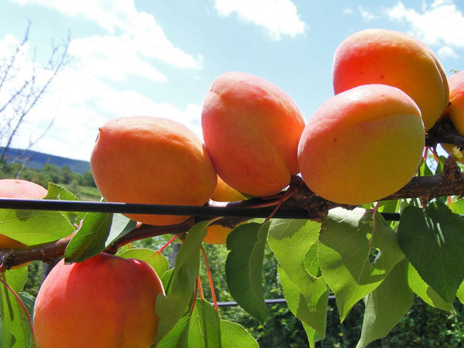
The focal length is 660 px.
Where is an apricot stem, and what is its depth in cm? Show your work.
Location: (210, 279)
Endpoints: (202, 245), (218, 314)
Apparent size = sqrt((218 - 202)^2 + (314 - 245)^2) = 71 px
Physical size: about 3.4 cm
Depth = focal length * physical size / apparent size = 660 * 3.4 / 71 = 31.6 cm
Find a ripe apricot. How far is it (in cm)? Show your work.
Location: (152, 165)
Endpoints: (93, 147), (214, 185)
Apparent size = sqrt((214 - 93)^2 + (185 - 147)^2) = 127 px
Physical size: about 4.9 cm
Depth = focal length * physical size / apparent size = 660 * 4.9 / 127 = 25.5 cm
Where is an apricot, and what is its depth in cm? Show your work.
Location: (361, 145)
Endpoints: (307, 185), (417, 106)
Apparent size = sqrt((417 - 307)^2 + (185 - 106)^2) = 135 px
Physical size: about 4.8 cm
Depth = focal length * physical size / apparent size = 660 * 4.8 / 135 = 23.5 cm
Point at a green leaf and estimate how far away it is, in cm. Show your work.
Location: (181, 281)
Endpoints: (159, 340), (203, 221)
Apparent size = sqrt((203 - 159)^2 + (340 - 221)^2) = 127 px
Physical size: about 5.0 cm
Depth = focal length * physical size / apparent size = 660 * 5.0 / 127 = 26.0 cm
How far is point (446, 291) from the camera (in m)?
0.252
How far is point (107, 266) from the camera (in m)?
0.281
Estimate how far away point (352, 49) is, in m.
0.262
